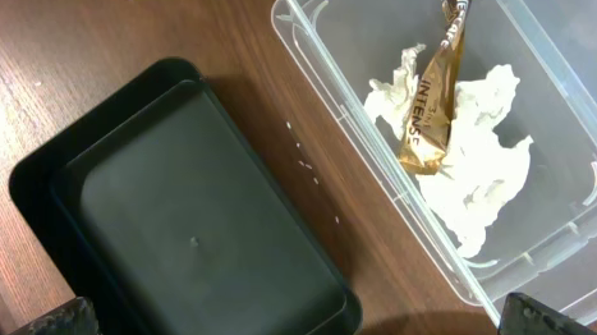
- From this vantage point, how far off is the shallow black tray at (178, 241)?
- 370 millimetres
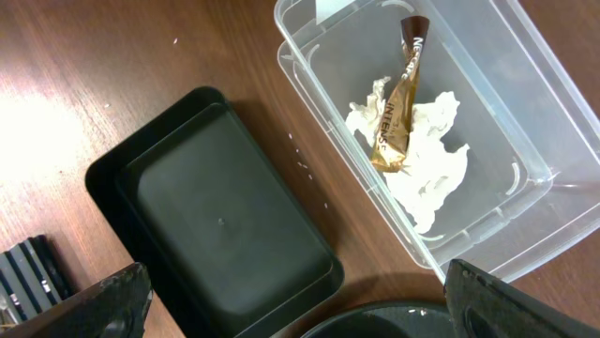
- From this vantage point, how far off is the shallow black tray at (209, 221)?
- 370 millimetres
